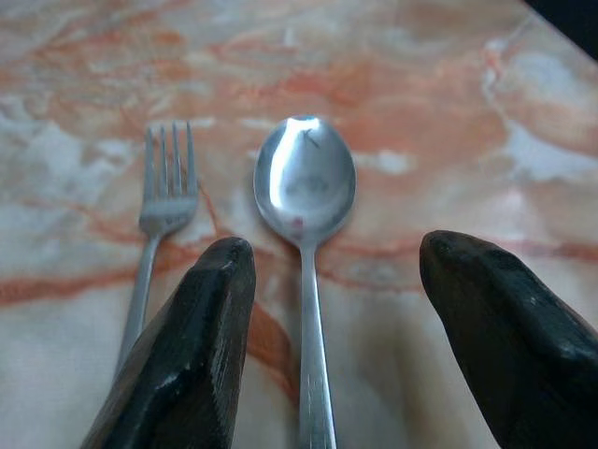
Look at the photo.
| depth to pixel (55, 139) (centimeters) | 20.5 |
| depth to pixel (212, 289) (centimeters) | 7.2 |
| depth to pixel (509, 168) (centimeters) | 16.4 |
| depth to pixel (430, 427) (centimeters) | 9.9 |
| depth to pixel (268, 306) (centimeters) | 12.7 |
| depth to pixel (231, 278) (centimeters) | 7.7 |
